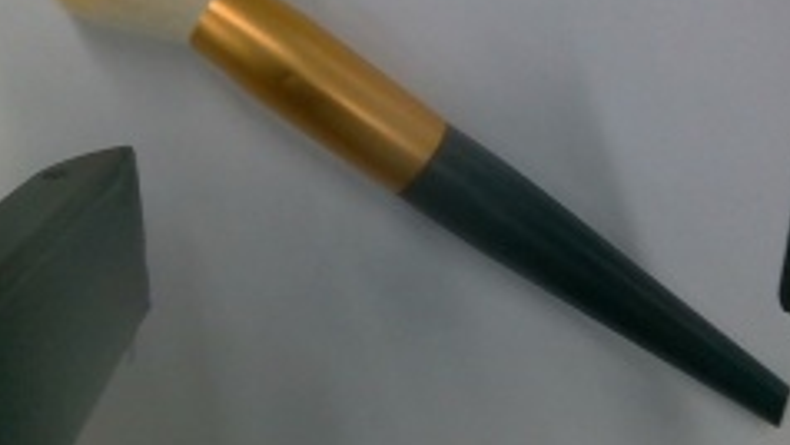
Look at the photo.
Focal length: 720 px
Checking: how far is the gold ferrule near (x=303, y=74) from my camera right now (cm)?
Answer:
approx. 13 cm
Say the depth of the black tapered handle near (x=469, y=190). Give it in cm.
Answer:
approx. 13 cm
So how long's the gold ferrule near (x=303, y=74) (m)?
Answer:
approx. 0.05 m
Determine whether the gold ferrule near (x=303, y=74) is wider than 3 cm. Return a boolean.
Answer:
false
